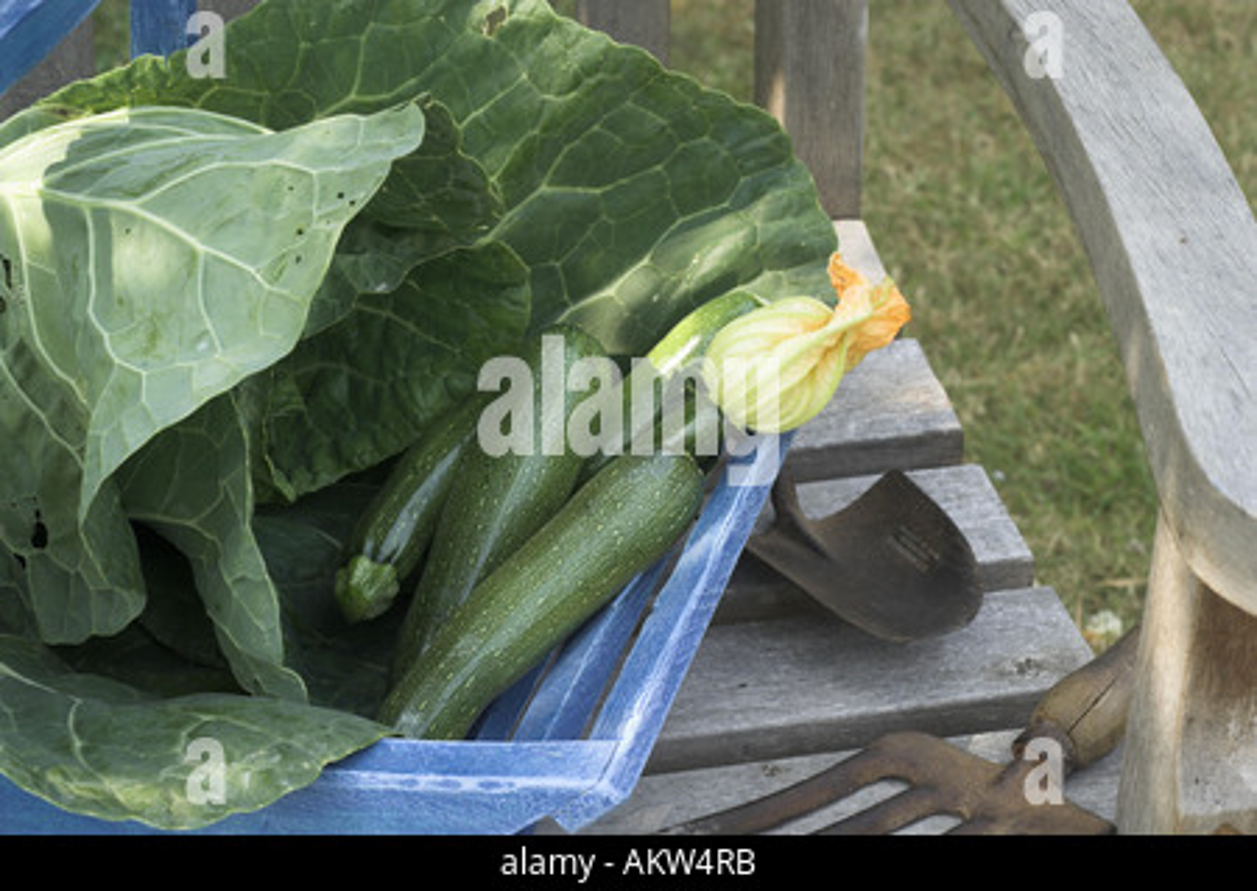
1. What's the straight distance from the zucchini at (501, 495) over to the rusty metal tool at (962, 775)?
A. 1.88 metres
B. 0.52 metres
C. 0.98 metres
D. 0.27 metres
D
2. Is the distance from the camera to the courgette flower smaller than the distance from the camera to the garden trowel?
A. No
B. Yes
B
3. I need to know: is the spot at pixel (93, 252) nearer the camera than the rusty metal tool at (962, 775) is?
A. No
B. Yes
B
